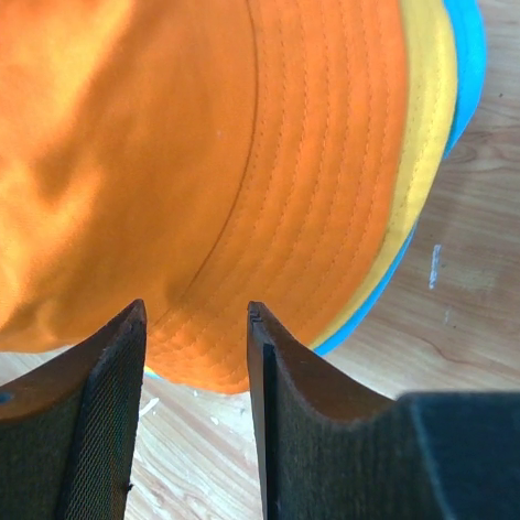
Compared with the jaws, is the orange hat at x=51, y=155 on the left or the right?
left

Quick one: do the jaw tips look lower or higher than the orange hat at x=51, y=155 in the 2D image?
lower

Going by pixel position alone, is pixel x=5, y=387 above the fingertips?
no

